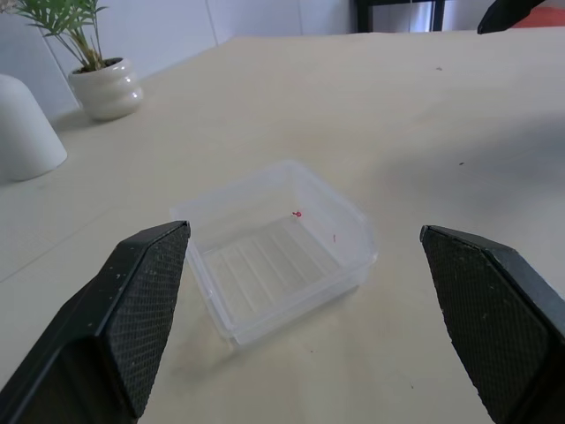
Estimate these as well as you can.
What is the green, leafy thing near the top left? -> A potted plant
Compute the depth of the spot at (290, 210) in camera coordinates. -> 0.292 m.
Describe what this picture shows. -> An open, empty-handed gripper with dark textured jaws faces a clear plastic container on a pale tabletop, with a potted plant and a white object in the background.
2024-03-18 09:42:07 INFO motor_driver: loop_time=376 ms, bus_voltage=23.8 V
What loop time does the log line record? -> The log line records a loop time of 376 ms.
Quick one: how much further out is the spot at (34, 248) than the spot at (285, 326)? -> 0.118 m.
What is the distance between the camera and the spot at (96, 119)? -> 0.593 m.
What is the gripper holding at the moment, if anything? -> Nothing
The ribbed pot at pixel (109, 87) vs the box at pixel (282, 256): is the first one nearer the camera? -> Nope.
